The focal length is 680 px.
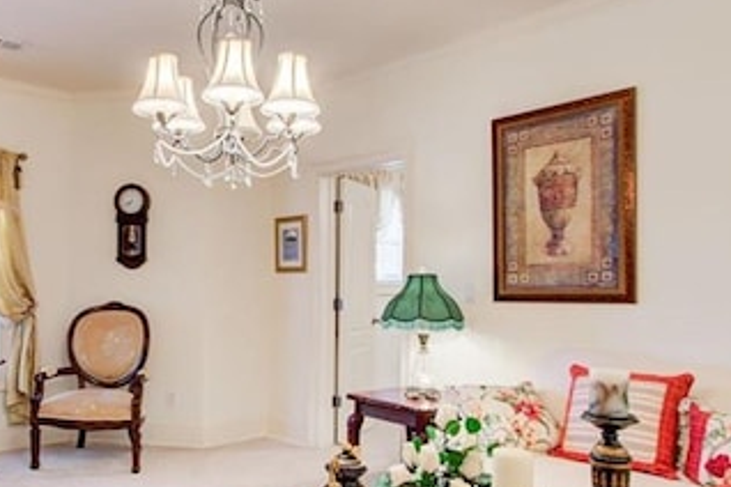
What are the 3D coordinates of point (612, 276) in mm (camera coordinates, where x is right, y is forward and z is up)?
(1167, 3668, -176)

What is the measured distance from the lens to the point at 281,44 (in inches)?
160

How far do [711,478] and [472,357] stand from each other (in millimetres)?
1509

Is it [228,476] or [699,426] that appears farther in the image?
[228,476]

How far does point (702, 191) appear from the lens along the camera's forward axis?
3.46m

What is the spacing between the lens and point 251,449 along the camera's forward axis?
4820 millimetres

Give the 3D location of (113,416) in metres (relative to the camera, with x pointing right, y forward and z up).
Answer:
(-1.62, 4.11, -1.12)

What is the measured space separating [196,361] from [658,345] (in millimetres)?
2946

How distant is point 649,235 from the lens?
359 cm

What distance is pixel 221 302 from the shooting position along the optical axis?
16.5ft

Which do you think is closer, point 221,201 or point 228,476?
point 228,476

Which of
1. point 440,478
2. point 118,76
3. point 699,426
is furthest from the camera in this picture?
point 118,76

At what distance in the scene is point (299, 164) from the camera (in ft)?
16.7

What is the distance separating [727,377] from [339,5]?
8.12ft

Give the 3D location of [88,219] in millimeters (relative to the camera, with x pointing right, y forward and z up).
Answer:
(-2129, 4918, 189)

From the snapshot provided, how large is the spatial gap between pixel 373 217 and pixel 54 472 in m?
3.02

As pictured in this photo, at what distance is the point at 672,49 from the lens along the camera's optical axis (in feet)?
11.7

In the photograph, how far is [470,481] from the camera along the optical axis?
5.27 feet

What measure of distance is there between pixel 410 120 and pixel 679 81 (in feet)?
4.95

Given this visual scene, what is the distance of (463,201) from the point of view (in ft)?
13.9

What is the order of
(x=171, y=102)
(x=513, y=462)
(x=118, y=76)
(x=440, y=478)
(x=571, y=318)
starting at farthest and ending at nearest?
(x=118, y=76) > (x=571, y=318) > (x=171, y=102) > (x=440, y=478) > (x=513, y=462)

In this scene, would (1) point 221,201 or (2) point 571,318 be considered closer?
(2) point 571,318

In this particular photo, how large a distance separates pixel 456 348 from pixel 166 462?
2.04 meters
